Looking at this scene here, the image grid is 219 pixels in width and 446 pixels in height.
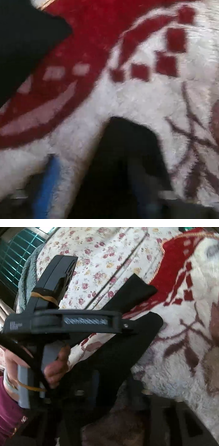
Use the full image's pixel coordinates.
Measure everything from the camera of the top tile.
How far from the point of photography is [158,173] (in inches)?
5.06

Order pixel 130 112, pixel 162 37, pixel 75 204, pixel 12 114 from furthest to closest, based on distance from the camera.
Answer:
pixel 162 37, pixel 130 112, pixel 12 114, pixel 75 204

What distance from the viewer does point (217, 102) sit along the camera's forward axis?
17.6 centimetres

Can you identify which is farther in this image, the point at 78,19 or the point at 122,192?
the point at 78,19

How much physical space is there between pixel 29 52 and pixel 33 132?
0.086m

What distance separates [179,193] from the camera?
130 mm

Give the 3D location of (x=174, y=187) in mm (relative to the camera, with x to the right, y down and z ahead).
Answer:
(52, 60, 130)

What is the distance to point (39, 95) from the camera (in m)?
0.152

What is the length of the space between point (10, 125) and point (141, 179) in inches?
4.14

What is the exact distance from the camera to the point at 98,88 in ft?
0.550

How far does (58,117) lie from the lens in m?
0.142

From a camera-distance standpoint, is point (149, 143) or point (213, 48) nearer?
point (149, 143)

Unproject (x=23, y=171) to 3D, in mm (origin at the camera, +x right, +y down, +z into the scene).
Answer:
(-59, 43, 114)

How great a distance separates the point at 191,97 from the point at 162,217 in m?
0.145

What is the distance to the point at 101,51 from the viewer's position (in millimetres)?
197

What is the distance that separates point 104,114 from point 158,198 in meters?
0.087

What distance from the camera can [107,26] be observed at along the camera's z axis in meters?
0.203
